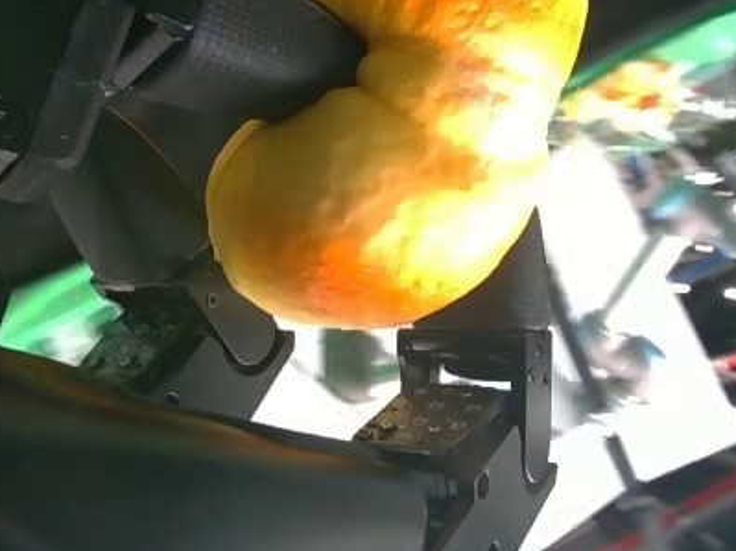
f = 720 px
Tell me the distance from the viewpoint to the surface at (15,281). Approx. 0.83 metres.
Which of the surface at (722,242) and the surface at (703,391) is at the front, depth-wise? The surface at (722,242).
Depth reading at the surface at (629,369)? Approx. 1.65 metres.
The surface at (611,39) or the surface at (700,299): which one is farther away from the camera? The surface at (700,299).
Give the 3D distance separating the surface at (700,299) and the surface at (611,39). Approx. 4.67 metres.
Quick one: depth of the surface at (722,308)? Approx. 4.98 metres.
